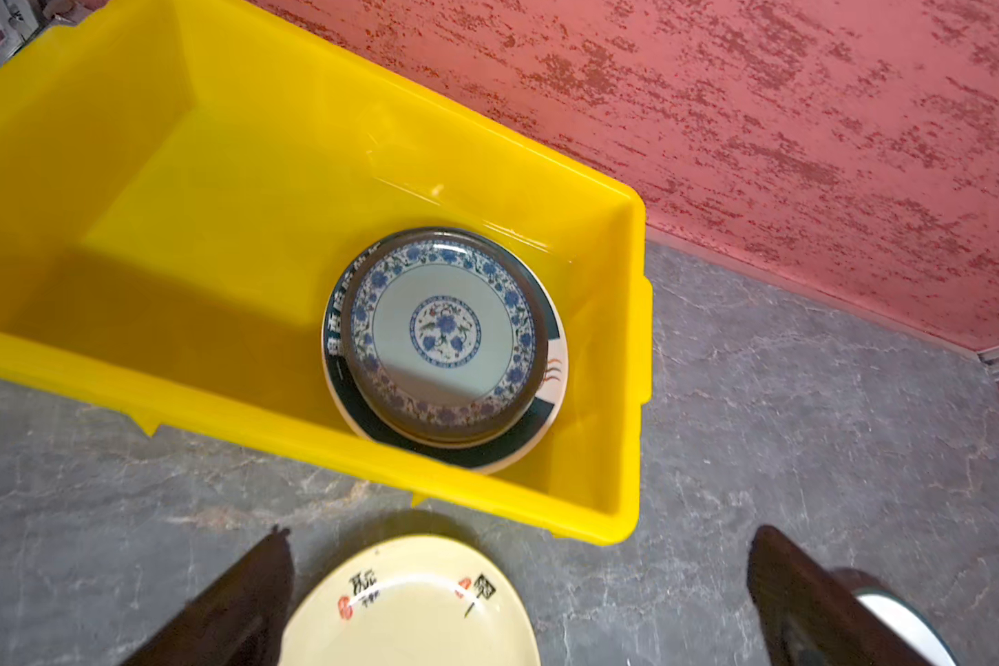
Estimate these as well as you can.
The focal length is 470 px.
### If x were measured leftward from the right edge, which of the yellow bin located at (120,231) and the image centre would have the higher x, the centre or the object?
the object

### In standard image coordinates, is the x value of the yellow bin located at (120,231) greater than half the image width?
no

